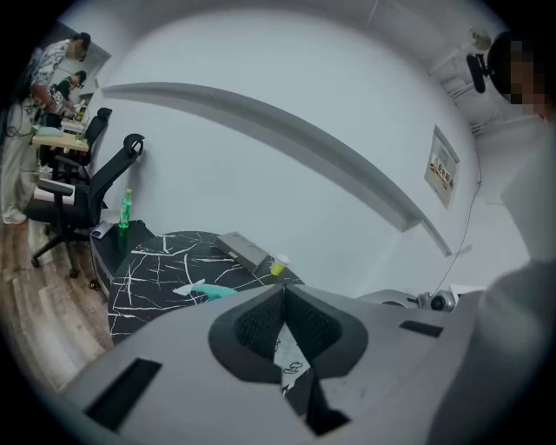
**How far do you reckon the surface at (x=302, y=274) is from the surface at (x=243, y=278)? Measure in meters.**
0.464 m

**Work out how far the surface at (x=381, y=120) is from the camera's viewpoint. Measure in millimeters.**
524 mm

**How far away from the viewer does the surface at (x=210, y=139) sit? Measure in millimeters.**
723 mm

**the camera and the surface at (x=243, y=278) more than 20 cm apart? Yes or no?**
yes

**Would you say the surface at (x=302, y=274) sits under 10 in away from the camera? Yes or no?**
no

